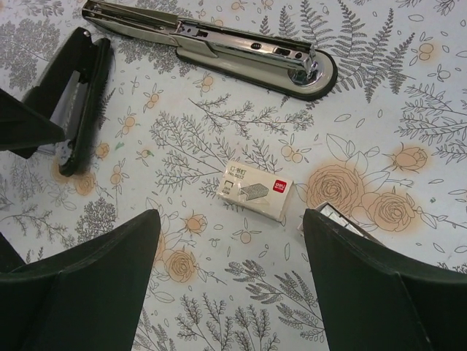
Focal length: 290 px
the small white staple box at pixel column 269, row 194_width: 3.0 centimetres
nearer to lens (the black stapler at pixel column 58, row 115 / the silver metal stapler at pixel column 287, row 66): the silver metal stapler
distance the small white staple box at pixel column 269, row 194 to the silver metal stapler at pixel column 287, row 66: 10.0 centimetres
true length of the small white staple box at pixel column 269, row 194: 5.5 centimetres
